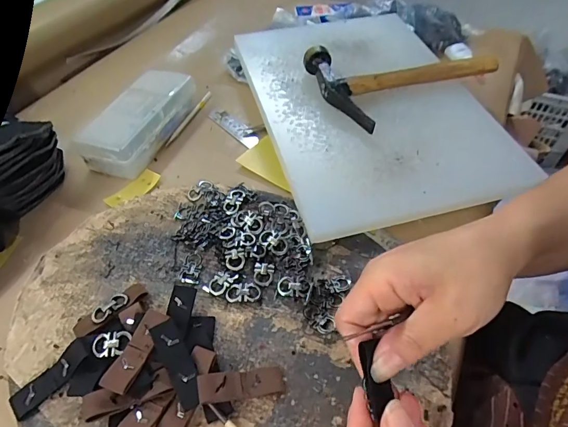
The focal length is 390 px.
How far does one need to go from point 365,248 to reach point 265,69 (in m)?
0.30

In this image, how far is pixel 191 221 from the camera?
1.300 ft

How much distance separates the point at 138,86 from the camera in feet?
1.71

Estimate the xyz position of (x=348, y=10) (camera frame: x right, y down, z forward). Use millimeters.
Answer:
(121, -380, 740)

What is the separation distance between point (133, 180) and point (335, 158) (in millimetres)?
237

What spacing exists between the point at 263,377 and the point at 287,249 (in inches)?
4.46

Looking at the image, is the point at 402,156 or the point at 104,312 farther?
the point at 402,156

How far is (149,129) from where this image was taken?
471 mm

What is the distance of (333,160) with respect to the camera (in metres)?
0.42

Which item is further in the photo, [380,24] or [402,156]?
[380,24]

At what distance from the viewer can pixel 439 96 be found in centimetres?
48.9

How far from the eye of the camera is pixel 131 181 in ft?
1.52

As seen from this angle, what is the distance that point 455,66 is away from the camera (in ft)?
1.65

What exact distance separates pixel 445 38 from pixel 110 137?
0.54 m

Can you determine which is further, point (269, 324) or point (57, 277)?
point (57, 277)

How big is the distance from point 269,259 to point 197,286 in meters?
0.07

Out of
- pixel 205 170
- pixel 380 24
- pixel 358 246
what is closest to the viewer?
pixel 358 246

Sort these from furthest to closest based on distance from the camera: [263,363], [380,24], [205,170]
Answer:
[380,24], [205,170], [263,363]

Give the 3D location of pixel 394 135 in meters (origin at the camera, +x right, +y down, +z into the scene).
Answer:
(0.123, -0.087, 0.441)

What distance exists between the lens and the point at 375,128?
0.44m

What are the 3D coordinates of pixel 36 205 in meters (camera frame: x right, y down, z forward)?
(-0.278, -0.008, 0.442)

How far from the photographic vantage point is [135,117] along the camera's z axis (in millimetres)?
473

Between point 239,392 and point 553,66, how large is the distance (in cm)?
168.6
